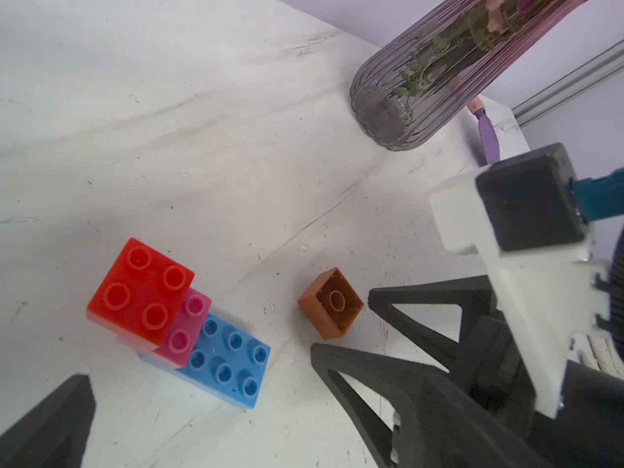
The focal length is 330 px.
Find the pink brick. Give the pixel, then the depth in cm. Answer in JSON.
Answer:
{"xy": [188, 330], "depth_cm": 15.1}

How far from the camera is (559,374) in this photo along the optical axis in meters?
0.15

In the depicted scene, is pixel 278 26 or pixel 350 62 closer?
pixel 278 26

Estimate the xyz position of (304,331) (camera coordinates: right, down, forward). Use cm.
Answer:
(-0.7, 6.2, 23.6)

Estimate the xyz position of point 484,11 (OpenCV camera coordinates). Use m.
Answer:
(0.136, -0.168, 0.279)

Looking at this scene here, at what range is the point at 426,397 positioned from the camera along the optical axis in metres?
0.10

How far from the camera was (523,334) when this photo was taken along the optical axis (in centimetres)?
14.6

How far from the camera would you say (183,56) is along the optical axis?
250mm

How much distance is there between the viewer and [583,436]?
0.15 meters

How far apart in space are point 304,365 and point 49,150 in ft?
0.66

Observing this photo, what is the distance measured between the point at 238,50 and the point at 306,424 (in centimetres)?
28.6

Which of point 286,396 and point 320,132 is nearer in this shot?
point 286,396

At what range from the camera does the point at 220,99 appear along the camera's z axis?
259 millimetres

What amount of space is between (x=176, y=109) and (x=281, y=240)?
0.12m

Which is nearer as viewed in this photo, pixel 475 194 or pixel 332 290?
pixel 475 194

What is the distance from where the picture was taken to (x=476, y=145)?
20.52 inches

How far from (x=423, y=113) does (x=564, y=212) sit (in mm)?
256

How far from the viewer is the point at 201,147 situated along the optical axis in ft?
0.76
